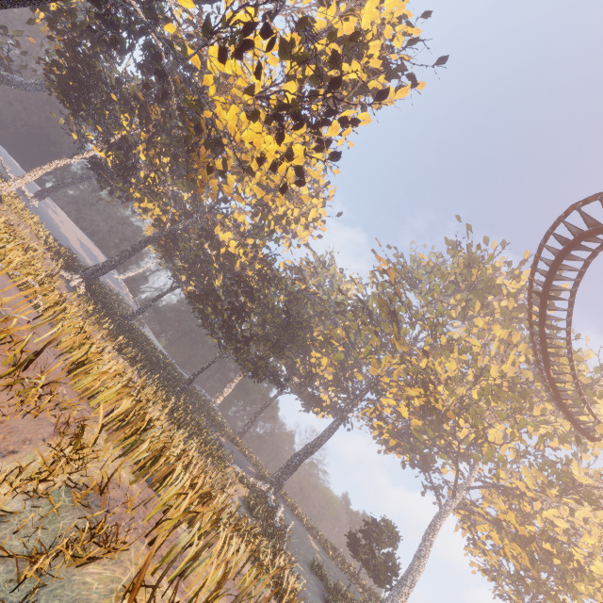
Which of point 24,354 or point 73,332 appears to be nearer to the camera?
point 24,354

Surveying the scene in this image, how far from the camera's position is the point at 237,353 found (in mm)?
30000

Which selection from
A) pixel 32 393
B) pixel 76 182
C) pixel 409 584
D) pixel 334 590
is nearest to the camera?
pixel 32 393

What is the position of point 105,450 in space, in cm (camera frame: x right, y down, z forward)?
(-446, 339, 685)

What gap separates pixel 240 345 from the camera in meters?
29.3

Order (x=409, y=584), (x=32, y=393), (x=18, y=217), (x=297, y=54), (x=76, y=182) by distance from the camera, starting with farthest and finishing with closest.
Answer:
(x=76, y=182) > (x=18, y=217) > (x=409, y=584) > (x=297, y=54) > (x=32, y=393)

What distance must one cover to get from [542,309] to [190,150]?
26800 millimetres

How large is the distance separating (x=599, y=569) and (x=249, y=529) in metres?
28.1

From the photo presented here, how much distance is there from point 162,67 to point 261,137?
11333 millimetres

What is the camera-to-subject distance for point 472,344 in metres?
28.5

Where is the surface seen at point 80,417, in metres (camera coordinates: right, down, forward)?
(-5.05, 2.66, 6.89)

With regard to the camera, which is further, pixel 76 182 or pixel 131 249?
pixel 76 182

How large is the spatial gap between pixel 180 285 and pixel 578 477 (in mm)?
46075

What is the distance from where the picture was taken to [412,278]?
39844 mm

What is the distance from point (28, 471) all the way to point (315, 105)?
1983 cm

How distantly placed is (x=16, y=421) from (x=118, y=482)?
232 cm

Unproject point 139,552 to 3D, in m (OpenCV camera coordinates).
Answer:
(-2.85, 4.42, 5.31)

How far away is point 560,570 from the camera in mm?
24891

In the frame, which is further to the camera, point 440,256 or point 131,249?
point 440,256

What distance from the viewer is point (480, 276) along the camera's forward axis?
39.7 m

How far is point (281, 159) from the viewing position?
56.1 feet

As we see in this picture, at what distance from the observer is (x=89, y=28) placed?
2062 cm

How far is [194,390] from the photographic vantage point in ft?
146
